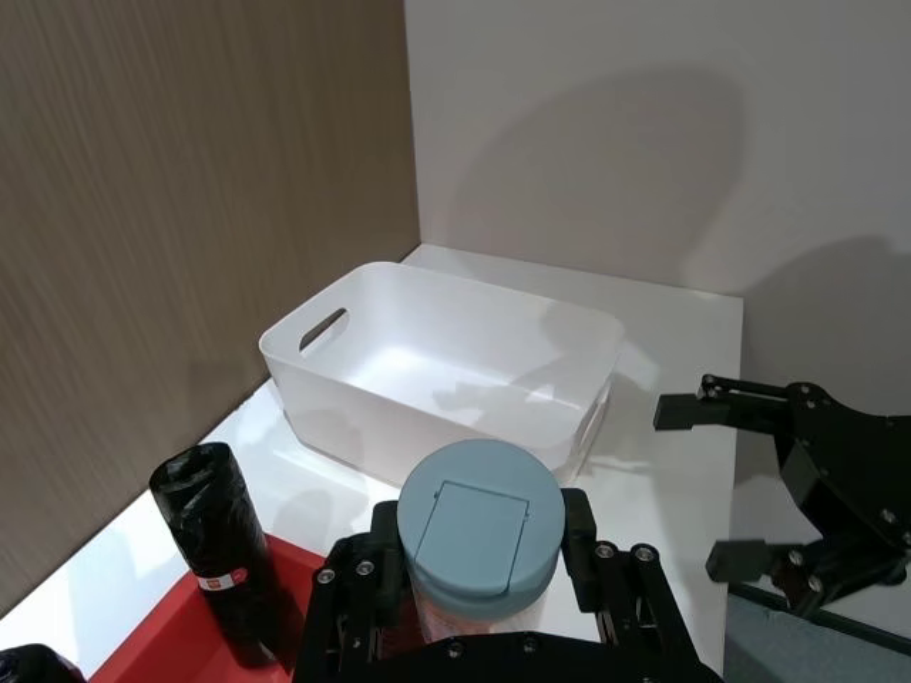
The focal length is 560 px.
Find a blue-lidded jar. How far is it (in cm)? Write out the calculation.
Location: (481, 511)
Edge pixels: (463, 441), (505, 618)
Size in pixels = sqrt((505 - 463)^2 + (618 - 441)^2) = 182 px
Actual size: about 5.3 cm
Depth = focal length * actual size / size in pixels = 560 * 5.3 / 182 = 16.3 cm
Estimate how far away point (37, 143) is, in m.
0.377
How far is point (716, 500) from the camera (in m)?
0.485
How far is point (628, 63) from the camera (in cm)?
66.8
